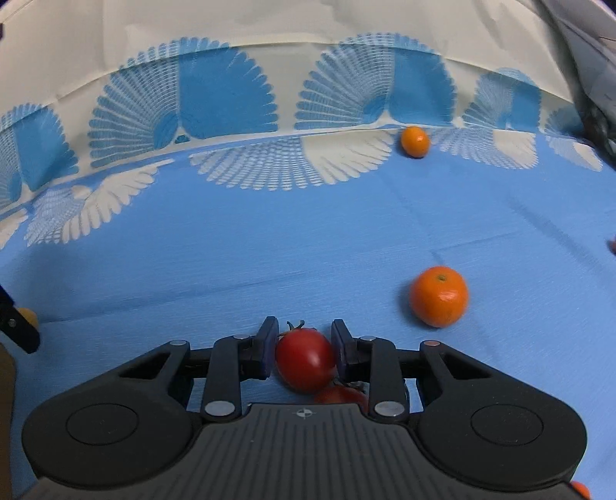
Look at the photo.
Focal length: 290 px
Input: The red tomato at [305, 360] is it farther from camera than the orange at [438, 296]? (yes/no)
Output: No.
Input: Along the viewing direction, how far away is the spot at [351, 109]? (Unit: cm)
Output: 36.6cm.
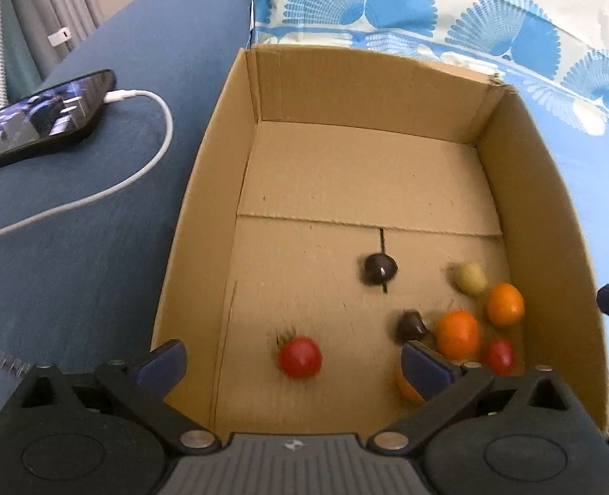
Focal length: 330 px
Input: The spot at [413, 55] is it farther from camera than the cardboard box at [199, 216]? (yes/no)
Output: Yes.
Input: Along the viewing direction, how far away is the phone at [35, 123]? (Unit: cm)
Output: 16.8cm.
